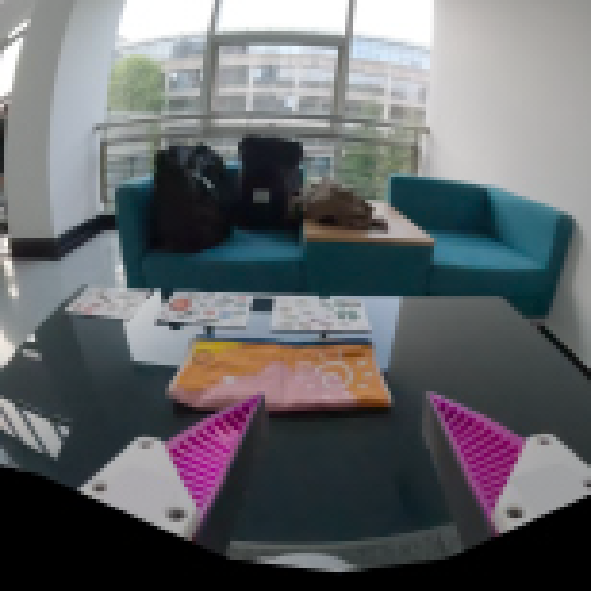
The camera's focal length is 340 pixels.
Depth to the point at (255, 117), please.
280.4 centimetres
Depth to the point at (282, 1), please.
225.6 centimetres
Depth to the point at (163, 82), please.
263.2 centimetres
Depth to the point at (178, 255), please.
115.4 centimetres
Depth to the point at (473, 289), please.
118.2 centimetres
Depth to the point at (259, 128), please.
285.6 centimetres
